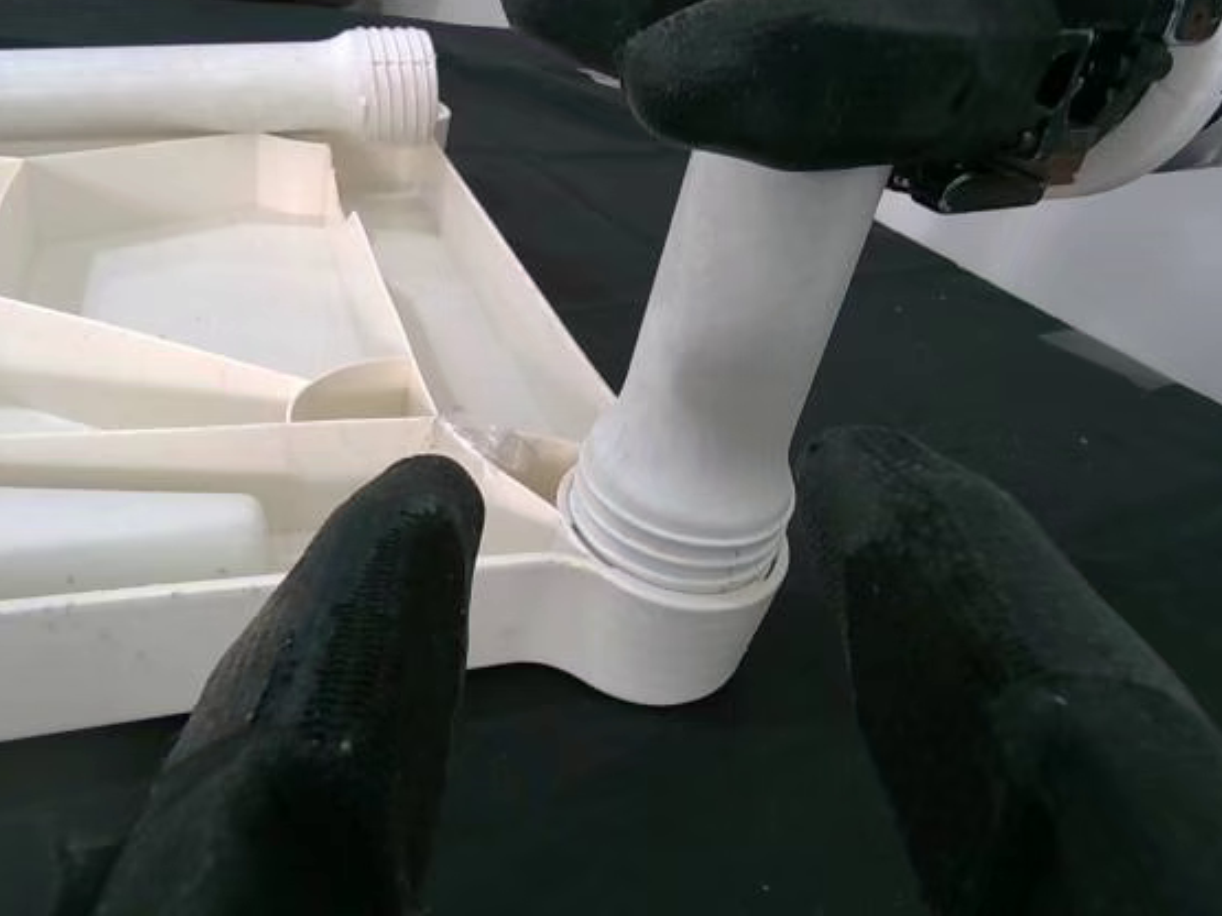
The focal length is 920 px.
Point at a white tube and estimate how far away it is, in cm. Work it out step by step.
Position in the image: (368, 84)
Endpoints: (154, 48), (155, 136)
Span in pixels = √((155 − 154)² + (136 − 48)²) = 88 px
Real span ≈ 3.6 cm
Depth = focal length × real span ÷ span in pixels = 920 × 3.6 ÷ 88 = 37.6 cm
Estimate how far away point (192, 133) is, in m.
0.389
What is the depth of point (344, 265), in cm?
36.6
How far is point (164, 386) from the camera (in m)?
0.239
